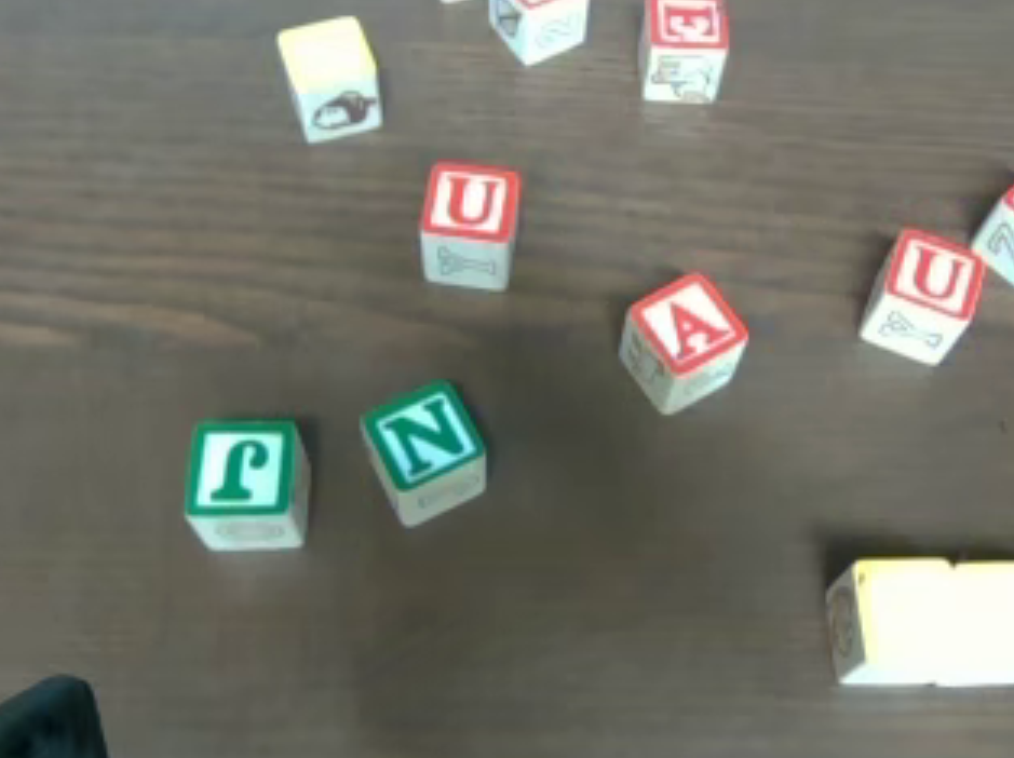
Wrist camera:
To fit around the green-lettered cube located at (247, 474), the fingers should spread 34 mm.
